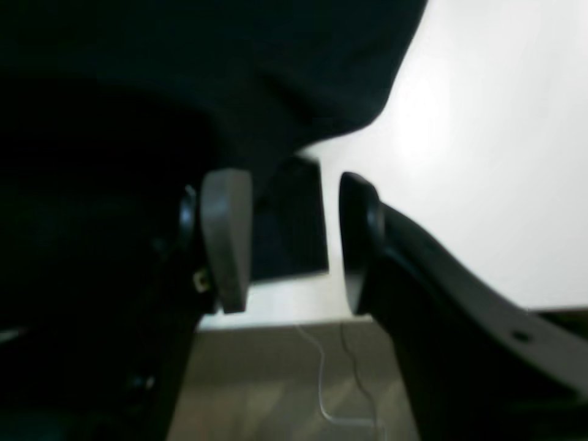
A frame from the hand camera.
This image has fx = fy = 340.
For the surface at (298, 31) versus the surface at (331, 373), closer to the camera is the surface at (298, 31).
The range offset of the surface at (470, 183) beyond the surface at (232, 98) is 0.04 metres.
Out of the surface at (380, 237) and the surface at (389, 79), closest to the camera is the surface at (380, 237).
Looking through the camera, the surface at (467, 212) is about 0.19 metres away.
